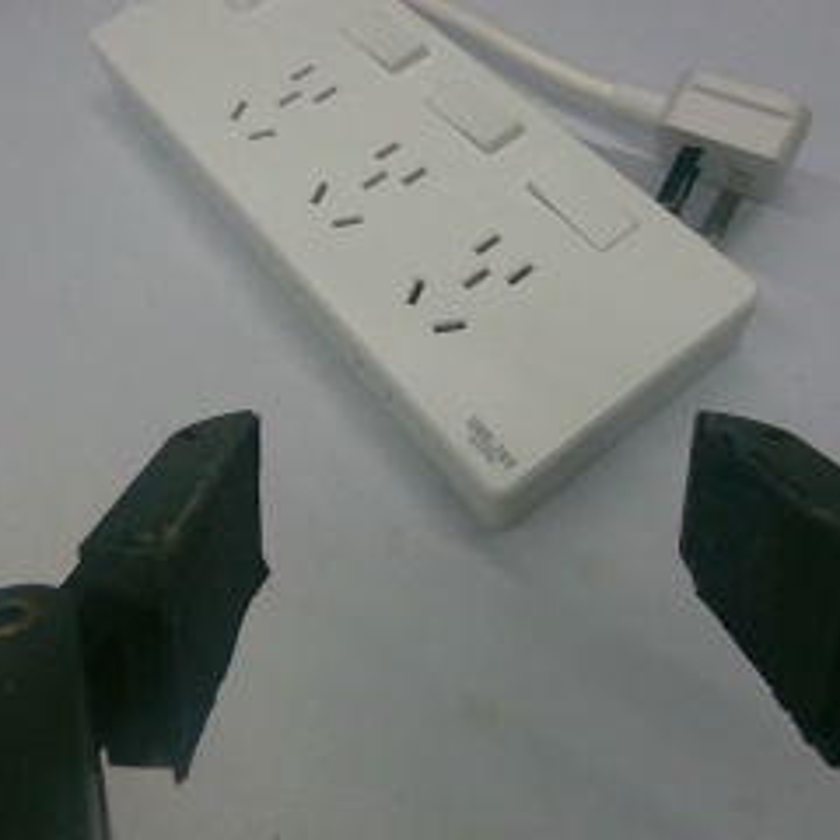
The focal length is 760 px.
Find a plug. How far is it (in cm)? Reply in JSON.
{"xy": [733, 131], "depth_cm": 19.5}
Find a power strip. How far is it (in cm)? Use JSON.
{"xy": [523, 302], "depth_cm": 18.8}
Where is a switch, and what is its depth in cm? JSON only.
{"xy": [491, 127], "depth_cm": 21.2}
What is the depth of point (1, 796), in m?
0.049
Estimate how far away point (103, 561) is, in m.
0.068
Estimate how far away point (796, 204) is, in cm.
22.1
